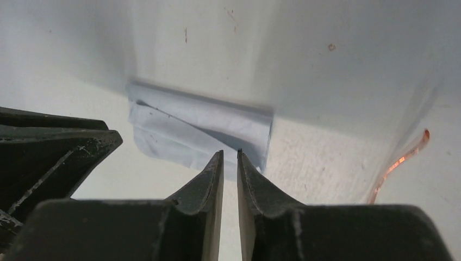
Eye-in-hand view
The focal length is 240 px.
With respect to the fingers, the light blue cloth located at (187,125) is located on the left.
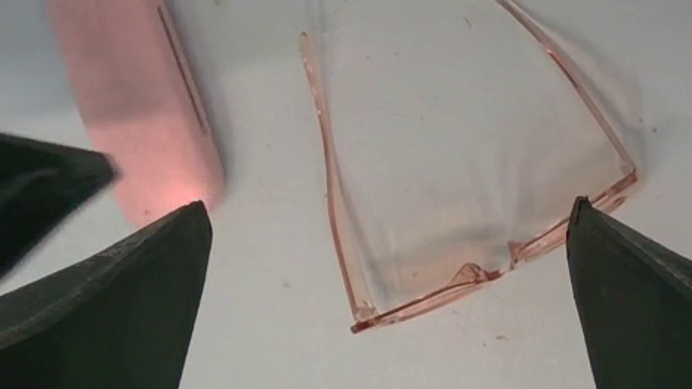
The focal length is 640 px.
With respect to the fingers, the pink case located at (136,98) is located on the left.
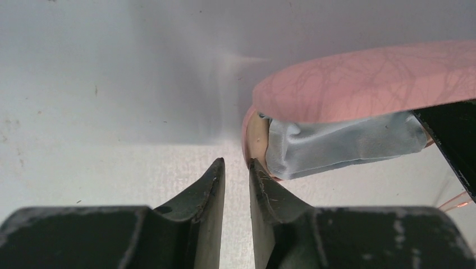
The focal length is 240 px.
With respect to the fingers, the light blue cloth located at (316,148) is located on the right.
